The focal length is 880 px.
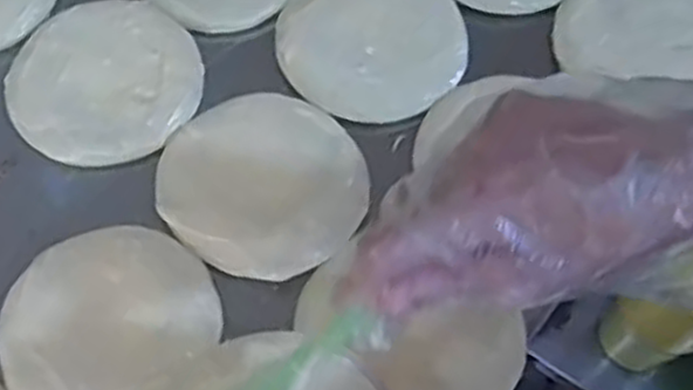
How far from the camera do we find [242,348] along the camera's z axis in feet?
1.372

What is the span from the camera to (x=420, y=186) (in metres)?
0.350

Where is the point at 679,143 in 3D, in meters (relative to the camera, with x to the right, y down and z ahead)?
(0.121, -0.019, 0.333)

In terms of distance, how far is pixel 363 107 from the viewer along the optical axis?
2.212 feet

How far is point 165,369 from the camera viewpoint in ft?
1.856

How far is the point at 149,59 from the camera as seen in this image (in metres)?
0.675

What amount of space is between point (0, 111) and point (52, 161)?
0.216ft

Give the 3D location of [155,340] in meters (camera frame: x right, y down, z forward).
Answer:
(-0.126, 0.095, 0.569)

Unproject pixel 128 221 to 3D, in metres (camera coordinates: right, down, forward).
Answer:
(-0.159, 0.019, 0.625)

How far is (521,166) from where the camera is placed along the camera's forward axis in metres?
0.332

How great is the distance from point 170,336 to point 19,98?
239 mm

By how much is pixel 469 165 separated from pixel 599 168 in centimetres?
4.6

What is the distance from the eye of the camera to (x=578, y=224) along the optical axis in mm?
328

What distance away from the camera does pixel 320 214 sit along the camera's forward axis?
61.9 centimetres

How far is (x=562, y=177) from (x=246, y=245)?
1.047 ft

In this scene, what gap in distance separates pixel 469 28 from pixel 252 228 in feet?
0.821

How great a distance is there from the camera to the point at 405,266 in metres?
0.346

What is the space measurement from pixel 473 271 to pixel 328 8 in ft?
1.300
